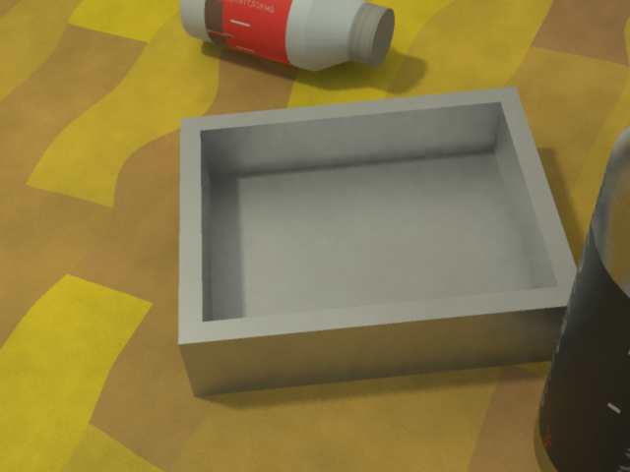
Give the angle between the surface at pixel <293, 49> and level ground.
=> about 90°
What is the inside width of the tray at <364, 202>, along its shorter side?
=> about 10.3 cm
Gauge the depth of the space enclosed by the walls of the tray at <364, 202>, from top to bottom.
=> about 3.0 cm
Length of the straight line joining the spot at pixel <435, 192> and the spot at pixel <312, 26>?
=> about 10.6 cm
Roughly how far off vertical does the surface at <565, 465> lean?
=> about 0°
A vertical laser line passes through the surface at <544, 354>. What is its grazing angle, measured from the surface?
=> about 0°
